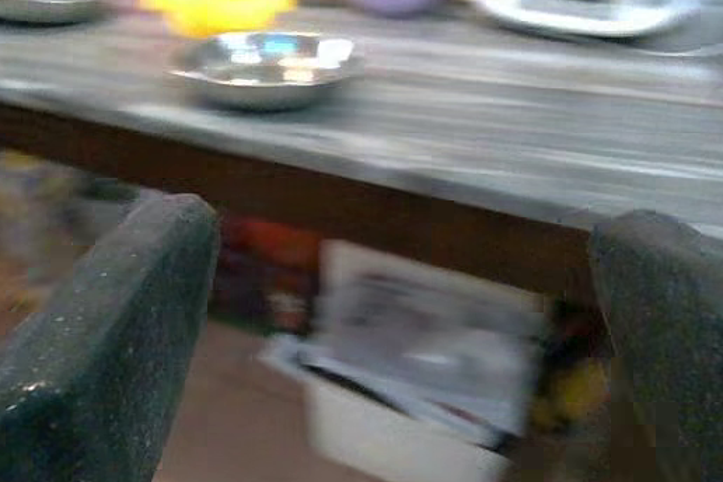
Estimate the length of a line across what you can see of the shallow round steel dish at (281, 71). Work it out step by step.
Actual size ≈ 14.7 cm
Edges: (173, 71), (356, 71)
Apparent size = 356 − 173 = 183 px
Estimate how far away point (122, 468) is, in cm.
6.6
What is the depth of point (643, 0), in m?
0.619
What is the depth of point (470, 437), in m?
0.759
